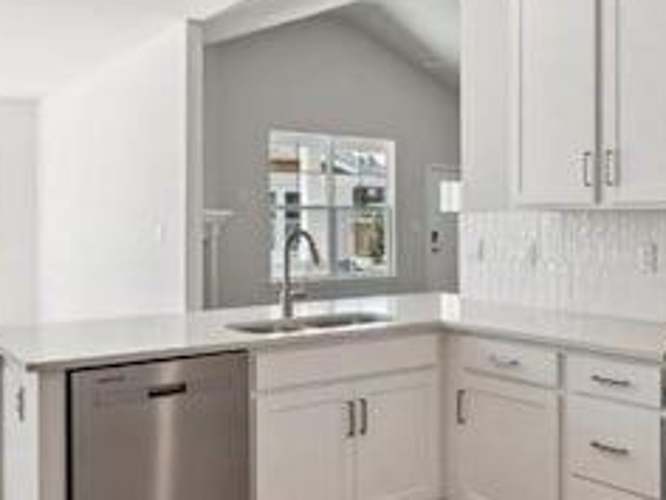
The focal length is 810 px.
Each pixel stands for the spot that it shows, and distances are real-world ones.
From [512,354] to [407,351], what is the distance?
43cm

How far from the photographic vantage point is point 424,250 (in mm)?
8881

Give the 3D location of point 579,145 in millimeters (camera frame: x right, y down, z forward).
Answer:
(968, -408, 3111)

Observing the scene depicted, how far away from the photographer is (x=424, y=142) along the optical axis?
8954 mm

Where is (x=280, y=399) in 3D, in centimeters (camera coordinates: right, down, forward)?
(-18, 54, 295)

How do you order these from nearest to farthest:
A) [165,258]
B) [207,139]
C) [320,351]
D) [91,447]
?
1. [91,447]
2. [320,351]
3. [165,258]
4. [207,139]

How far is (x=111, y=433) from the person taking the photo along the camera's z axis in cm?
261

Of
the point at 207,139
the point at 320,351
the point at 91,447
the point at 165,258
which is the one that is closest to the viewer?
the point at 91,447

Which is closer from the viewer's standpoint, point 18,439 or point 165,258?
point 18,439

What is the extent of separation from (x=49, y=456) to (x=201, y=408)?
0.50 meters

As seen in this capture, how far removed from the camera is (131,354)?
2.65 m

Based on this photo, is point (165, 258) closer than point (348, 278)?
Yes

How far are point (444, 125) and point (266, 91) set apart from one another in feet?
7.53

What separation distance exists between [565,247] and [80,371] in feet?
6.94

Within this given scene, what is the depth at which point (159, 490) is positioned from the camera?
8.92ft

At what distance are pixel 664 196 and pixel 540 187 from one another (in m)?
0.57

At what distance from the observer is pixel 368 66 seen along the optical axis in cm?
849

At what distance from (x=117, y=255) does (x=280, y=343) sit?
4352mm

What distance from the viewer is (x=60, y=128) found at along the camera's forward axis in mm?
8331

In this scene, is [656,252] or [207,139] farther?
[207,139]

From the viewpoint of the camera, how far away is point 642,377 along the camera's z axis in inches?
102

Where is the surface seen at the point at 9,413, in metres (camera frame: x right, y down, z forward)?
(-1.08, 0.55, 2.83)

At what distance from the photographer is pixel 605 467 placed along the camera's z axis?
2.72 m
